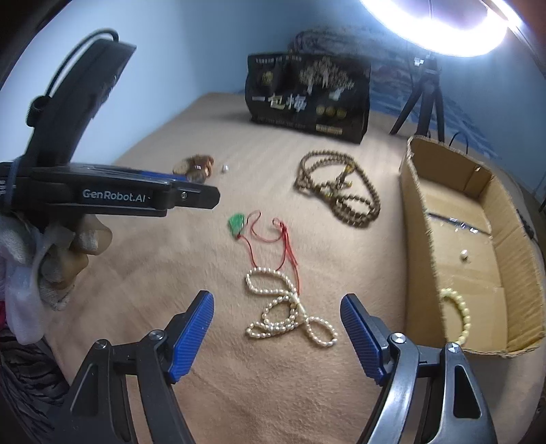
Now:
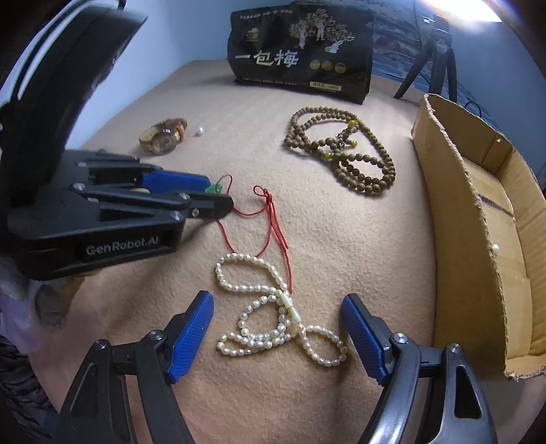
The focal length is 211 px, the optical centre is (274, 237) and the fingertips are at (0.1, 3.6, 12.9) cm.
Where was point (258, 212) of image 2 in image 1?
[276, 239]
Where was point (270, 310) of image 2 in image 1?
[284, 307]
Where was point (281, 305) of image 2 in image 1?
[291, 302]
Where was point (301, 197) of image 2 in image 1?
[307, 228]
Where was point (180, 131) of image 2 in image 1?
[209, 168]
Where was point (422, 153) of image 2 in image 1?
[404, 190]
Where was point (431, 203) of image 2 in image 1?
[408, 229]
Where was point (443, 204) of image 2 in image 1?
[412, 231]
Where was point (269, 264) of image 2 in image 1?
[284, 275]
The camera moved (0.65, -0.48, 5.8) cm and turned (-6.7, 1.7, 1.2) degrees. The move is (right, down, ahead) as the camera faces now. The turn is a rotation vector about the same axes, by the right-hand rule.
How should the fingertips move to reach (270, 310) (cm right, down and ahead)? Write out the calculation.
In image 1: (284, 307)
Lens distortion: small
Without the rotation = (284, 307) rotated by (6.7, -1.7, -1.2) degrees = (279, 280)
Parallax in y = 280 - 310 = -30 px
Pixels from centre = 280 - 237 = 43 px
Depth = (focal length * move down - pixels from centre * move ahead) / parallax = (211 * (-0.48) - 43 * 5.8) / (-30) = (-101.28 - 249.4) / (-30) = -350.68 / (-30) = 11.7 cm
Right of the camera ≈ -0.3 cm
Down from the camera ≈ 4.2 cm
Offset = (right, down, depth) - fingertips = (-0.3, 4.2, 11.7) - (0.1, 3.6, 12.9) = (-0.4, 0.6, -1.2) cm
Is that point where the fingertips would close? yes
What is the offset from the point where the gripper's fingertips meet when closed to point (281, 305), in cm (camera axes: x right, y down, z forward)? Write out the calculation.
In image 1: (291, 302)
Lens distortion: small
Without the rotation = (291, 302) rotated by (6.7, -1.7, -1.2) degrees = (285, 275)
Parallax in y = 275 - 305 = -30 px
Pixels from centre = 275 - 237 = 38 px
Depth = (focal length * move down - pixels from centre * move ahead) / parallax = (211 * (-0.48) - 38 * 5.8) / (-30) = (-101.28 - 220.4) / (-30) = -321.68 / (-30) = 10.7 cm
Right of the camera ≈ 0.3 cm
Down from the camera ≈ 3.6 cm
Offset = (right, down, depth) - fingertips = (0.3, 3.6, 10.7) - (0.1, 3.6, 12.9) = (0.2, 0.0, -2.2) cm
Is that point where the fingertips would close? yes
